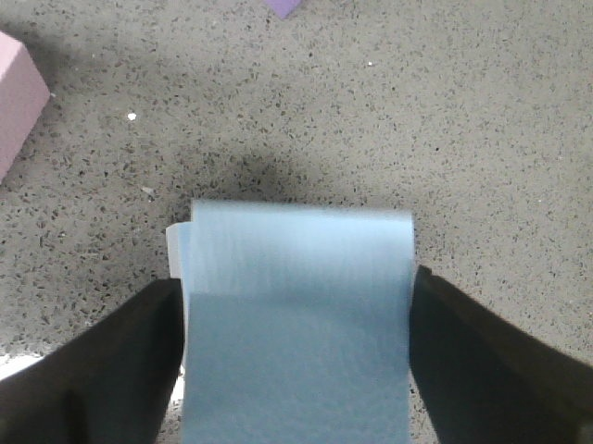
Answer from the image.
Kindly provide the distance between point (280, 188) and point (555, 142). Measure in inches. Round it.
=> 8 inches
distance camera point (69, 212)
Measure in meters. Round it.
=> 0.21 meters
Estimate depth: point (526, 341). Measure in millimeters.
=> 82 millimeters
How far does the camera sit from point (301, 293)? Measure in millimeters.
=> 115 millimeters
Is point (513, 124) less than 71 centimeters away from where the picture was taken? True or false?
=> True
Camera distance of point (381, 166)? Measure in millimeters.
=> 267 millimeters
